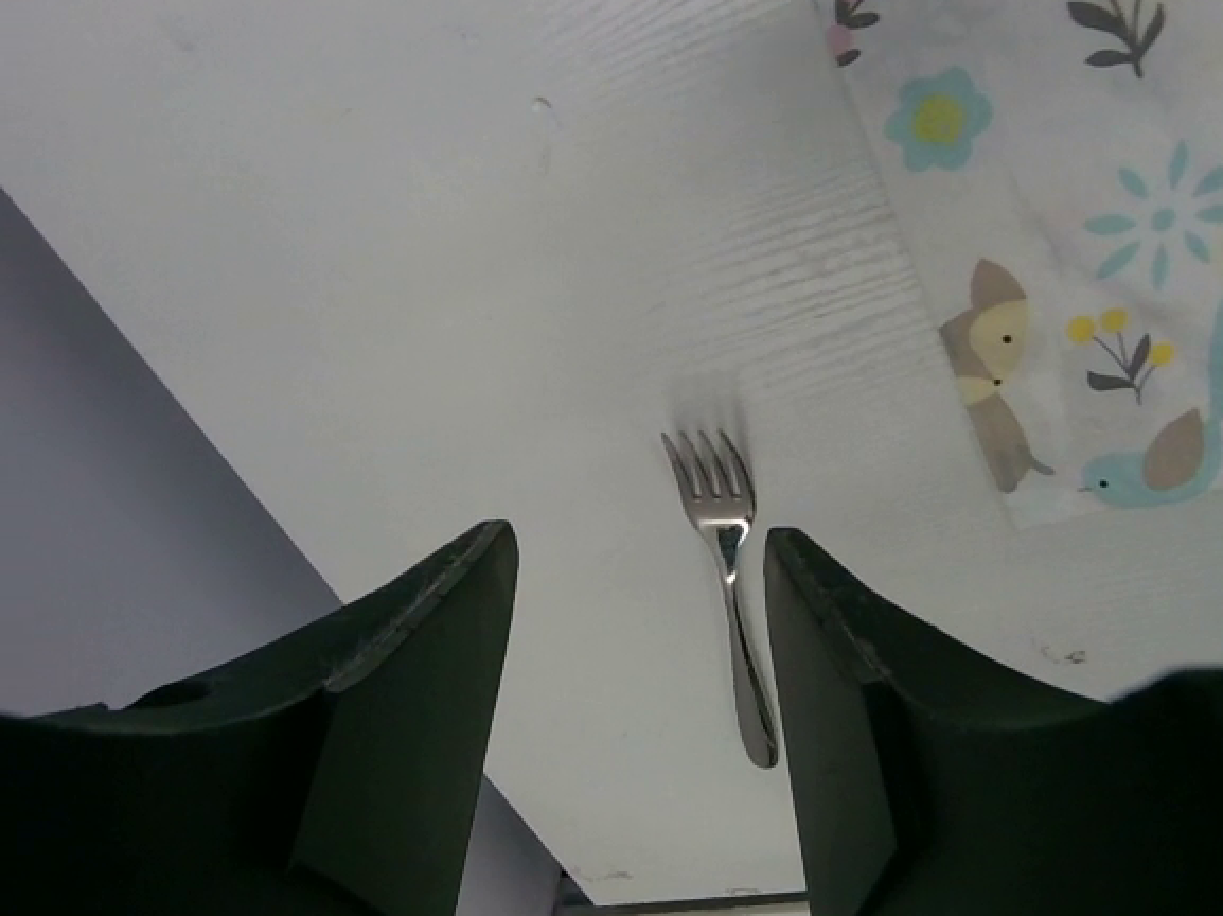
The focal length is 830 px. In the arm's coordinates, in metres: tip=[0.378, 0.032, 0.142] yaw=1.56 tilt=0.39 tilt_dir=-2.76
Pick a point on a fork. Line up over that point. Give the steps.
Fork: at (732, 601)
Going straight down, the gripper lands at: (717, 299)
Gap right in the picture ≈ 0.008 m
Gap up in the picture ≈ -0.122 m
Picture right, in the arm's axes = (cos(yaw), sin(yaw)) = (cos(1.56), sin(1.56)) = (0.011, 1.000)
Picture up, in the arm's axes = (-sin(yaw), cos(yaw)) = (-1.000, 0.011)
Move = gap right × picture right + gap up × picture up = 0.008 × (0.011, 1.000) + (-0.122) × (-1.000, 0.011) = (0.122, 0.007) m
Target = tip + move = (0.378, 0.032) + (0.122, 0.007) = (0.500, 0.039) m
Distance to move = √(0.122² + 0.007²) = 0.122 m
Already lined up (within 0.02 m)? 0.122 ≥ 0.02, so no
